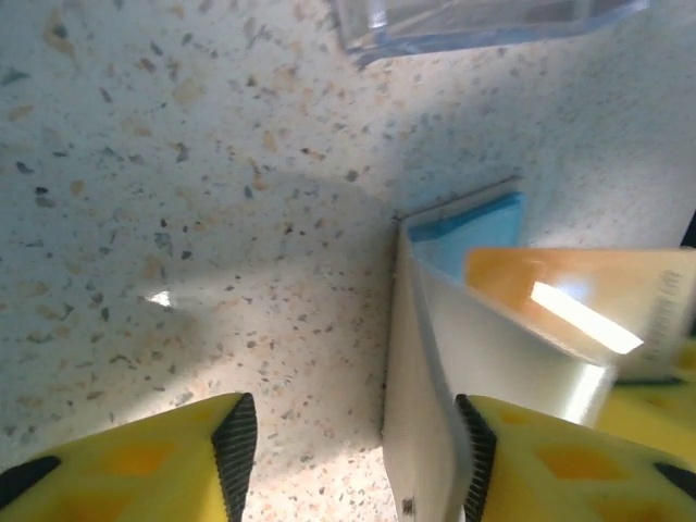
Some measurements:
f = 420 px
Depth comparison of the gold credit card at pixel (x=576, y=305) and the spot at (x=42, y=320): the farther is the gold credit card at pixel (x=576, y=305).
distance from the spot at (x=42, y=320) to the gold credit card at pixel (x=576, y=305) is roughly 11.6 cm
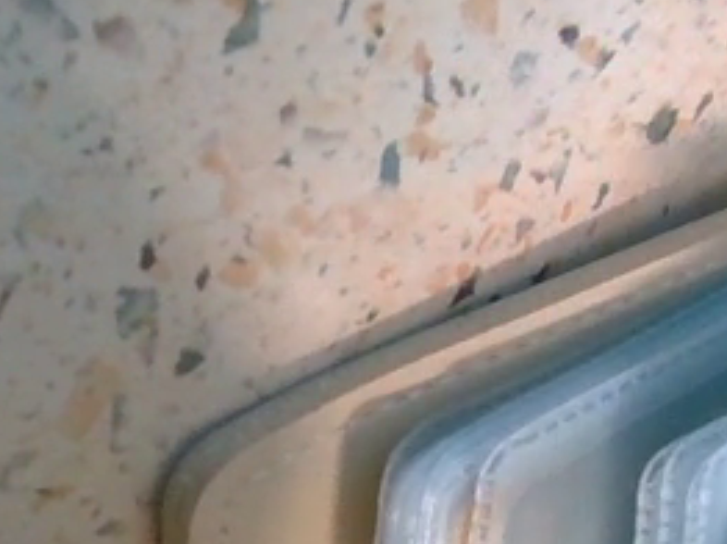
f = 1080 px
Depth comparison of the spot at (x=1, y=492) and the spot at (x=636, y=220): the farther is the spot at (x=636, y=220).
distance from the spot at (x=434, y=448) to the spot at (x=645, y=492) is roughly 2.3 cm
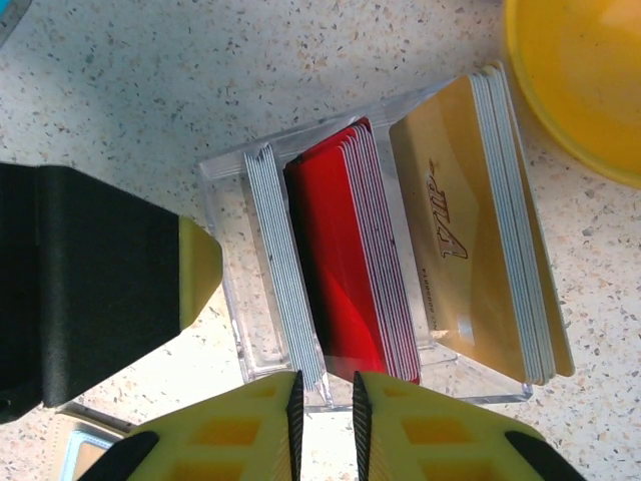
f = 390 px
Depth comparison of the spot at (x=280, y=302) and the yellow bowl at pixel (x=581, y=90): the farther is the yellow bowl at pixel (x=581, y=90).
distance from the yellow bowl at pixel (x=581, y=90) to the spot at (x=280, y=302) is roughly 15.1 cm
